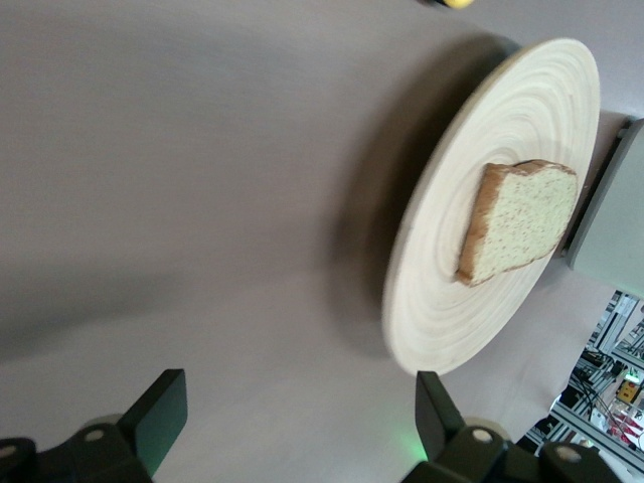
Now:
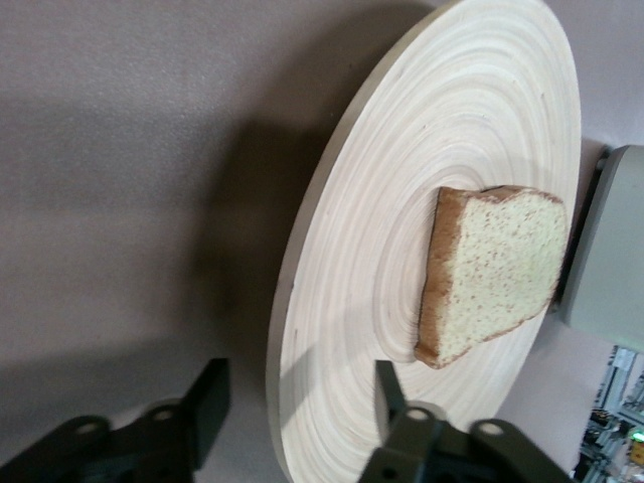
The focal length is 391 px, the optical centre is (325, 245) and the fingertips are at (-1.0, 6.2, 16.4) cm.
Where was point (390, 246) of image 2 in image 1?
[451, 203]
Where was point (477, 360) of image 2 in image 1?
[497, 285]
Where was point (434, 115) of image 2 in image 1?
[492, 118]
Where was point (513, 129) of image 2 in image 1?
[545, 120]
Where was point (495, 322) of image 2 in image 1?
[513, 259]
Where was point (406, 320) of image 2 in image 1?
[452, 253]
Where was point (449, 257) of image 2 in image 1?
[488, 212]
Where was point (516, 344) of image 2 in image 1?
[526, 277]
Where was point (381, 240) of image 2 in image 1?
[446, 200]
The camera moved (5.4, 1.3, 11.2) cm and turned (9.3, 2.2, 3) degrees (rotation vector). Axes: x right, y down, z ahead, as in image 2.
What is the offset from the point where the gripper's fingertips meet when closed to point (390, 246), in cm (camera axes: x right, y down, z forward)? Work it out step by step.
Same point in image 1: (451, 203)
Lens distortion: small
With the camera's turn undone = (451, 203) rotated by (-9.3, -2.2, -3) degrees = (433, 261)
Parallax in x = 433 - 390 = 43 px
Pixels from centre = 433 - 325 = 108 px
Depth = (focal length * move right - pixels from centre * move ahead) / parallax = (391 * 5.4 - 108 * 11.2) / 43 = (2111.4 - 1209.6) / 43 = 901.8 / 43 = 21.0 cm
Right of the camera = (x - centre x) * depth / focal length = (390 - 325) * 21.0 / 391 = 3.5 cm
Down from the camera = (y - centre y) * depth / focal length = (246 - 245) * 21.0 / 391 = 0.1 cm
Offset = (right, down, depth) - fingertips = (3.5, 0.1, 21.0) - (-1.0, 6.2, 16.4) = (4.5, -6.1, 4.6) cm
Is that point where the fingertips would close? no
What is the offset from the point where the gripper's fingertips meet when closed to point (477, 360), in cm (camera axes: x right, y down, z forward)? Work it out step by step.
Same point in image 1: (497, 285)
Lens distortion: small
With the camera's turn undone = (497, 285) rotated by (-9.3, -2.2, -3) degrees = (487, 341)
Parallax in y = 341 - 360 = -19 px
Pixels from centre = 341 - 245 = 96 px
Depth = (focal length * move down - pixels from centre * move ahead) / parallax = (391 * 1.3 - 96 * 11.2) / (-19) = (508.3 - 1075.2) / (-19) = -566.9 / (-19) = 29.8 cm
Right of the camera = (x - centre x) * depth / focal length = (477 - 325) * 29.8 / 391 = 11.6 cm
Down from the camera = (y - centre y) * depth / focal length = (360 - 245) * 29.8 / 391 = 8.8 cm
Offset = (right, down, depth) - fingertips = (11.6, 8.8, 29.8) - (-1.0, 6.2, 16.4) = (12.6, 2.6, 13.4) cm
Is that point where the fingertips would close? no
